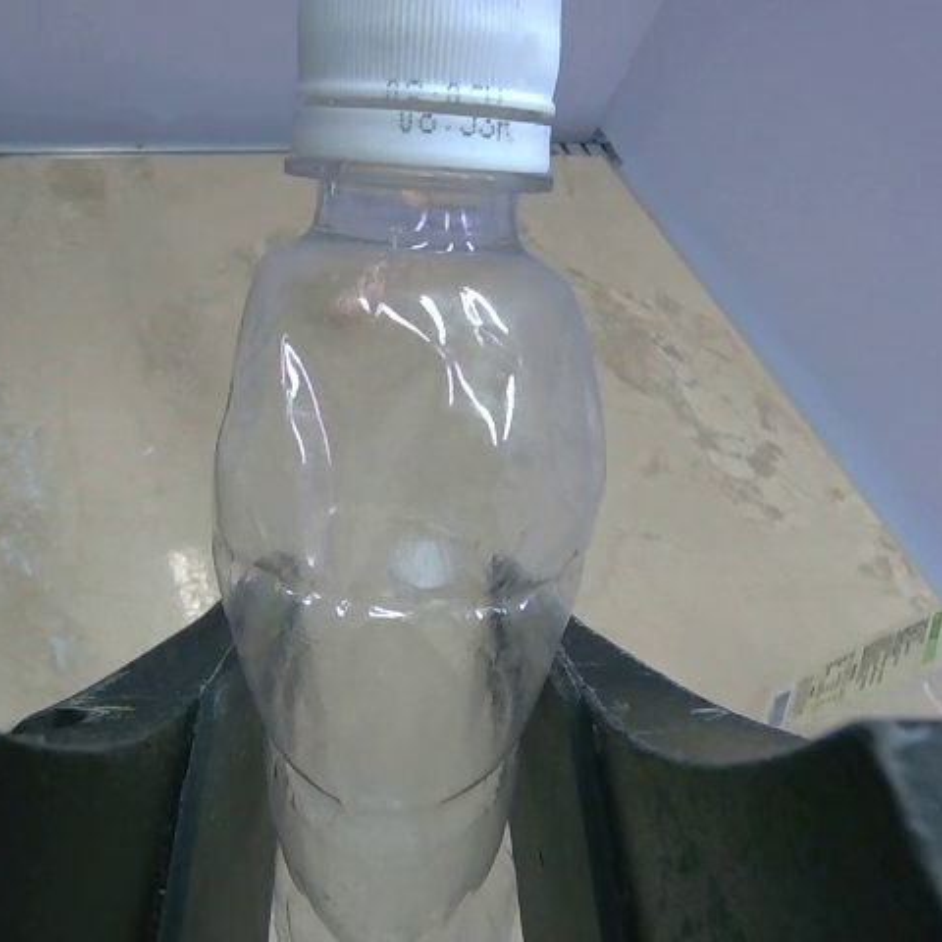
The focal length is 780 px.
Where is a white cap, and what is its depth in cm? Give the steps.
Position in the image: (415, 83)
Opposite edges: (300, 74), (555, 87)
Apparent size = sqrt((555 - 300)**2 + (87 - 74)**2) = 255 px
Actual size ~ 2.9 cm
Depth = focal length * actual size / apparent size = 780 * 2.9 / 255 = 8.9 cm
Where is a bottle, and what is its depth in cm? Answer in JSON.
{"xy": [411, 450], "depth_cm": 8.7}
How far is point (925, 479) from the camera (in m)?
0.644
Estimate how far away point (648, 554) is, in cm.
55.6
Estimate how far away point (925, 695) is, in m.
0.362
